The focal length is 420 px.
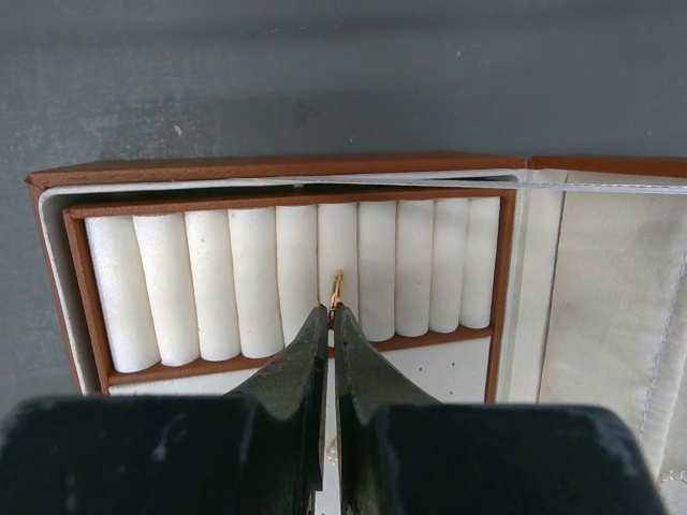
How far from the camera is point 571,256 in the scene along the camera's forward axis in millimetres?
168

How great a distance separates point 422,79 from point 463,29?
0.03 meters

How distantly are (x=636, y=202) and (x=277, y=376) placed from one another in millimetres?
134

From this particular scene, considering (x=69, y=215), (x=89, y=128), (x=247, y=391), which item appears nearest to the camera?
(x=247, y=391)

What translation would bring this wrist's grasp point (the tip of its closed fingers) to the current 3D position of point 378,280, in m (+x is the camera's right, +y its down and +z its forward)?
(0.017, -0.013, 0.011)

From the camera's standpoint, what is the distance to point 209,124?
7.36 inches

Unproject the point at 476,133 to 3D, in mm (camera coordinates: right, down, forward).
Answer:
(68, -65, 214)

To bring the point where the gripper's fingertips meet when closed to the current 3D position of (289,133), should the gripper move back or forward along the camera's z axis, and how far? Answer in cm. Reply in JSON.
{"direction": "forward", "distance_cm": 4.6}

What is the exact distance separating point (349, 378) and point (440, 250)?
0.292 ft

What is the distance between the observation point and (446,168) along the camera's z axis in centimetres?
15.4

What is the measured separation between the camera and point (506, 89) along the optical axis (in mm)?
211

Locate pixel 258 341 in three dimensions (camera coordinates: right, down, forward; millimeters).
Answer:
(-31, 30, 155)

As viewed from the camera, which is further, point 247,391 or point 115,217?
point 115,217

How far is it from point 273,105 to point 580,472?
188 millimetres

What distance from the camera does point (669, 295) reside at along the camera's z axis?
0.452 feet

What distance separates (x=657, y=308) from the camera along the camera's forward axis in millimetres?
141

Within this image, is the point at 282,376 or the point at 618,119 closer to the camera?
the point at 282,376

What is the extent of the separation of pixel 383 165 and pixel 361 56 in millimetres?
74

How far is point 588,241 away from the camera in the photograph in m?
0.16

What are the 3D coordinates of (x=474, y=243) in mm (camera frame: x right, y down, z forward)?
(51, -7, 164)

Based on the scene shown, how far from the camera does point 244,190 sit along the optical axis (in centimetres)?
14.4

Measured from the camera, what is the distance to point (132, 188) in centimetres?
13.0

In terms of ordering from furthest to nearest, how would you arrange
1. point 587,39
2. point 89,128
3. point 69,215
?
1. point 587,39
2. point 89,128
3. point 69,215

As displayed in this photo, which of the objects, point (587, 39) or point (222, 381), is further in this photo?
point (587, 39)

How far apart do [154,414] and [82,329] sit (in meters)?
0.13

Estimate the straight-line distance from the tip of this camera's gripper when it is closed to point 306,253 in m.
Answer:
0.03

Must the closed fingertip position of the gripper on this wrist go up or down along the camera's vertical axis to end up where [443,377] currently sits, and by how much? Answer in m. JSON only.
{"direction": "down", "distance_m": 0.029}
